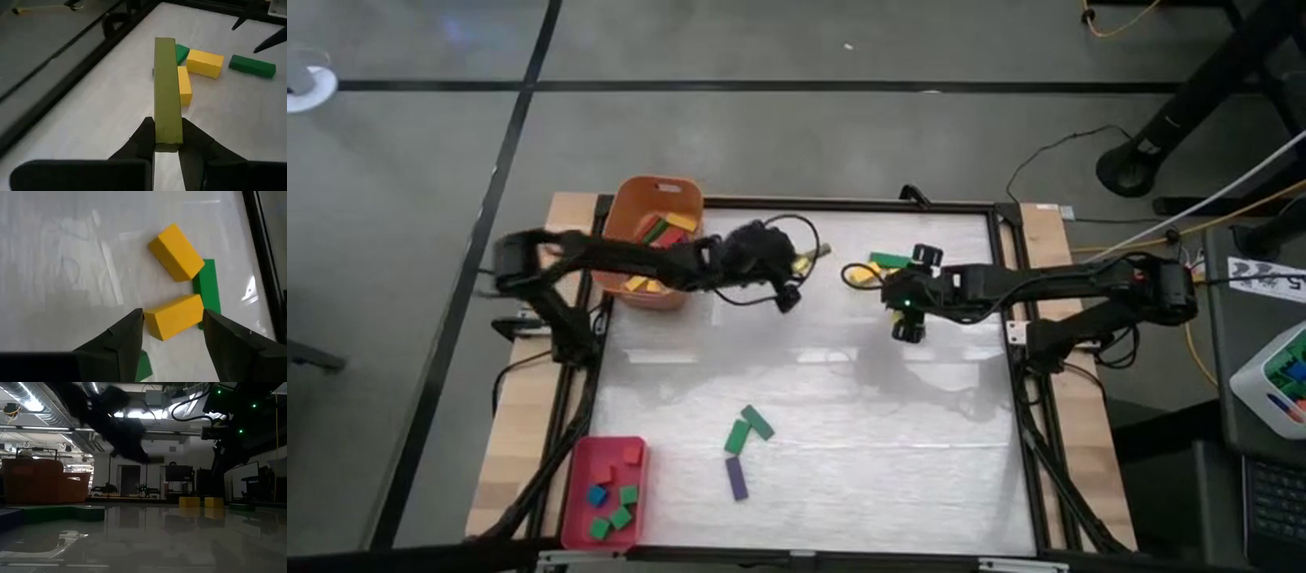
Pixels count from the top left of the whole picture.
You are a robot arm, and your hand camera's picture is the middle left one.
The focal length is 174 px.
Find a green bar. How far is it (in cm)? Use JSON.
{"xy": [208, 292], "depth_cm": 21.6}
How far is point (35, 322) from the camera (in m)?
0.150
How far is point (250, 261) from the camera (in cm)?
28.1
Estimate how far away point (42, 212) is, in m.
0.160
